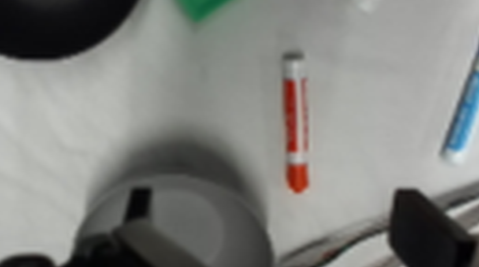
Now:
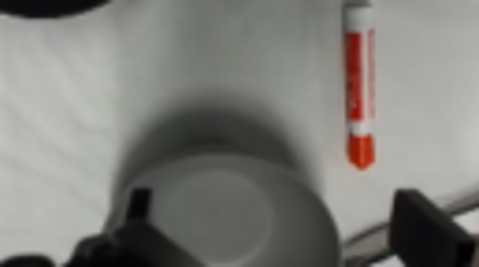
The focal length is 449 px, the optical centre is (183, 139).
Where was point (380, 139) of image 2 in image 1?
[314, 167]
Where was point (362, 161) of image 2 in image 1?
[298, 186]
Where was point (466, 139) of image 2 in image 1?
[385, 170]
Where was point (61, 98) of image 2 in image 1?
[47, 124]
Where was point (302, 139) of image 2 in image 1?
[250, 165]
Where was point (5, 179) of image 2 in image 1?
out of view
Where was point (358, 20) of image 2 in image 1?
[293, 70]
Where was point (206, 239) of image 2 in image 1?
hidden
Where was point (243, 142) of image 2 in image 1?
[200, 167]
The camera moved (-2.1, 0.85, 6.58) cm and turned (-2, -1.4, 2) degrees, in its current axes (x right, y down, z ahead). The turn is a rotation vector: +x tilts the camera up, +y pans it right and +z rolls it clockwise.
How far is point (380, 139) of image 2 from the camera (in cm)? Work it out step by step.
Same point in image 1: (314, 167)
Lens distortion: small
Corrected for the turn = (314, 167) rotated by (2, 1.4, -2) degrees = (326, 147)
Parallax in x = 326 − 380 = -54 px
Pixels from centre = 326 − 183 = 143 px
Depth = (focal length × move right − pixels from centre × move ahead) ÷ parallax = (449 × (-2.1) − 143 × 6.58) ÷ (-54) = (-942.9 − 940.94) ÷ (-54) = -1883.84 ÷ (-54) = 34.9 cm
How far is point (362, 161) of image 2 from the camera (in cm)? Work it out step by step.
Same point in image 1: (298, 186)
Lens distortion: small
Corrected for the turn = (298, 186) rotated by (2, 1.4, -2) degrees = (311, 166)
Parallax in x = 311 − 362 = -51 px
Pixels from centre = 311 − 183 = 128 px
Depth = (focal length × move right − pixels from centre × move ahead) ÷ parallax = (449 × (-2.1) − 128 × 6.58) ÷ (-51) = (-942.9 − 842.24) ÷ (-51) = -1785.14 ÷ (-51) = 35.0 cm
